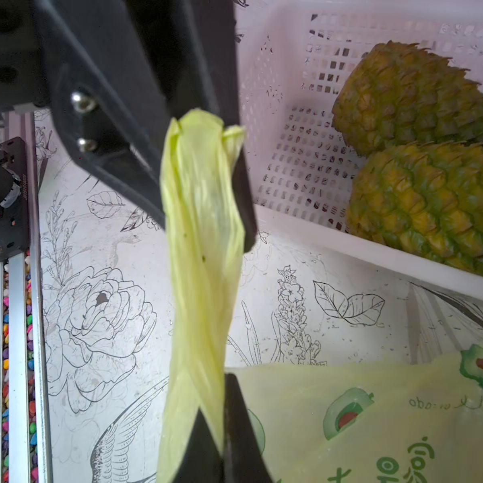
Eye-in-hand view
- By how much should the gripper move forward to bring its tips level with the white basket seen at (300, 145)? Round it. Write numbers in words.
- twelve inches
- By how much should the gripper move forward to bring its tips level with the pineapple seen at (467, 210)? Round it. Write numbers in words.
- four inches
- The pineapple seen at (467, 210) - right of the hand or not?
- yep
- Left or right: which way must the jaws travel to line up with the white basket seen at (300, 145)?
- right
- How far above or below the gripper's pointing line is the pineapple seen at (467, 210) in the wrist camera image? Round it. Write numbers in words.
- one inch up
